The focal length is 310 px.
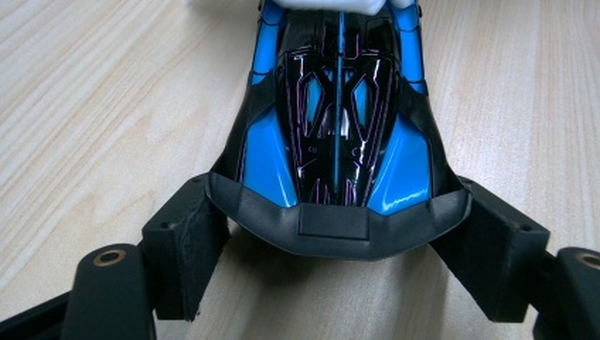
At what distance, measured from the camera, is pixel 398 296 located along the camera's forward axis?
9.6cm

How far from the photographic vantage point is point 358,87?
0.082 m

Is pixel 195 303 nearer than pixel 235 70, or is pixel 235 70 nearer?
pixel 195 303

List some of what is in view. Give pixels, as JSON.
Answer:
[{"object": "crumpled white wipe", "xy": [333, 7]}]

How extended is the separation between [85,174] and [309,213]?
100mm

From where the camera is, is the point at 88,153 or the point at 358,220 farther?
the point at 88,153

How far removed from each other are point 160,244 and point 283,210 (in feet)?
0.088

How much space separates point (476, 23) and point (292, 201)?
0.463 feet

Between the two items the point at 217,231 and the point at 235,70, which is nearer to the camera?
the point at 217,231

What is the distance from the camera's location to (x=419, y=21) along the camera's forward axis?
9.7 cm

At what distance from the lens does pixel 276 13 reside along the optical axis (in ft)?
0.323

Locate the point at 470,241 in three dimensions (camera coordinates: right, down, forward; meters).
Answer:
(0.041, 0.017, 0.073)

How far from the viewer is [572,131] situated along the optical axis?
12.0 centimetres

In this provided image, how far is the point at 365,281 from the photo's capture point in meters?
0.099

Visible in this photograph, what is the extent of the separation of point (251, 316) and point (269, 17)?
0.095m

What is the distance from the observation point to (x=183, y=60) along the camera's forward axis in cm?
14.5

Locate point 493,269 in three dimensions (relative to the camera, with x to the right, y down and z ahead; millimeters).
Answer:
(43, 22, 67)

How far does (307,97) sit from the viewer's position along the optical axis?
8.2 centimetres
